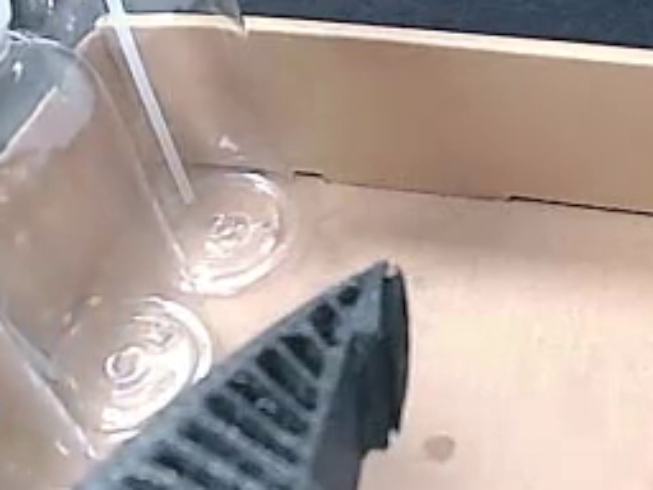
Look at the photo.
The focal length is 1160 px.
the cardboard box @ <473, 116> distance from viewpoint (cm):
26.5
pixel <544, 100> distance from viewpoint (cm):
25.4
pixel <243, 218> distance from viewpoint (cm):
28.1
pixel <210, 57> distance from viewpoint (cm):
23.6
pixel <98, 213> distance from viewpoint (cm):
24.4
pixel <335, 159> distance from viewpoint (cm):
29.4
